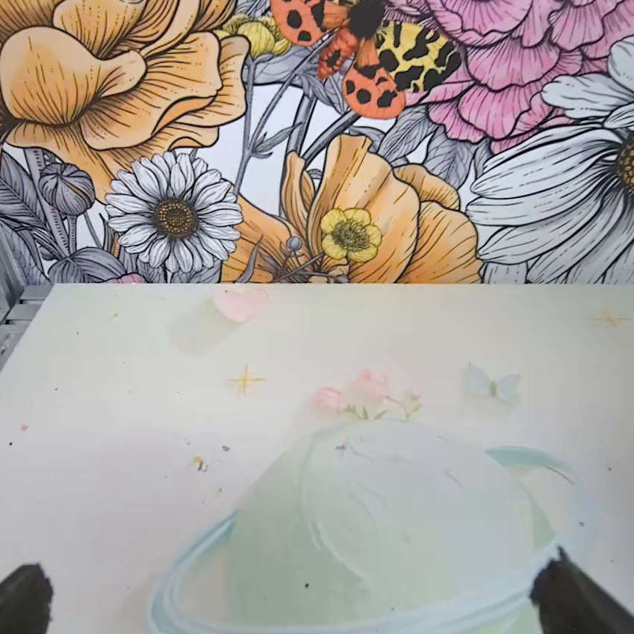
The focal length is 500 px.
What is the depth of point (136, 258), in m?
0.494
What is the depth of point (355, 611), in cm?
26.9
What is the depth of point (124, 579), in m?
0.288
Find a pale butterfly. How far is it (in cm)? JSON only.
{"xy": [482, 385], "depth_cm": 39.1}
